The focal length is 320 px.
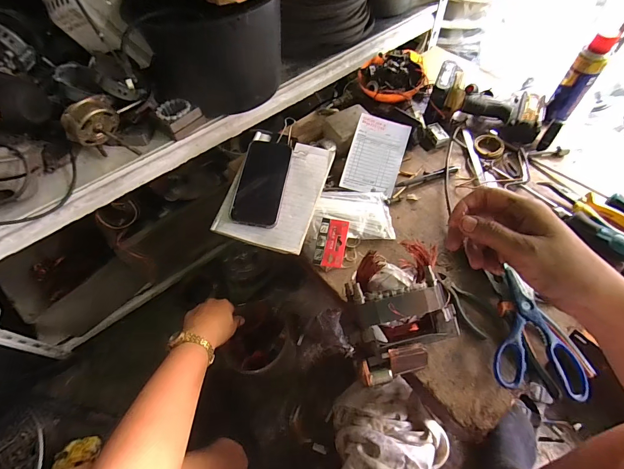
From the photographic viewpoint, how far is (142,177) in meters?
0.582

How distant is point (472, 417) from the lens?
416 millimetres

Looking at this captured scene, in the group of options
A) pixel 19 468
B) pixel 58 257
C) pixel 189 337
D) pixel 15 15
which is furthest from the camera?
pixel 58 257

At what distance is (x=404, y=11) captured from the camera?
2.509ft

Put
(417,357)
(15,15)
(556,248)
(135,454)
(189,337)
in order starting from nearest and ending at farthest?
(556,248), (135,454), (417,357), (189,337), (15,15)

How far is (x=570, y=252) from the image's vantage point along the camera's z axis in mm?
236

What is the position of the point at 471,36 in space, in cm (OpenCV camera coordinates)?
(42.6, -53.1, 86.8)

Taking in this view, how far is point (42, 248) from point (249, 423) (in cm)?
66.9

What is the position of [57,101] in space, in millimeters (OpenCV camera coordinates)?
(-410, -215, 520)

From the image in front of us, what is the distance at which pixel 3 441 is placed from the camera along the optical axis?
2.021ft

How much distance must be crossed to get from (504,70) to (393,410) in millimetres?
790

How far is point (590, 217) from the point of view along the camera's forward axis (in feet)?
1.740

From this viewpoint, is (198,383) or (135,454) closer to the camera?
(135,454)

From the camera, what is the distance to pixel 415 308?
0.389 m

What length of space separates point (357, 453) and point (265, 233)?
43.7cm

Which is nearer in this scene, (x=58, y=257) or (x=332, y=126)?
(x=332, y=126)

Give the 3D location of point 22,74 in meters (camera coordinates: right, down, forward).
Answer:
(-0.478, -0.264, 0.533)

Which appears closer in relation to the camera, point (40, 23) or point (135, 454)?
point (135, 454)

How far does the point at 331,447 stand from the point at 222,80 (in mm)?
759

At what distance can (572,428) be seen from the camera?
0.650 m

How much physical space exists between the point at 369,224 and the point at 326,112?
0.274 m

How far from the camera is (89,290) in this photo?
2.329 ft

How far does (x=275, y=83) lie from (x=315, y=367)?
63.0 cm
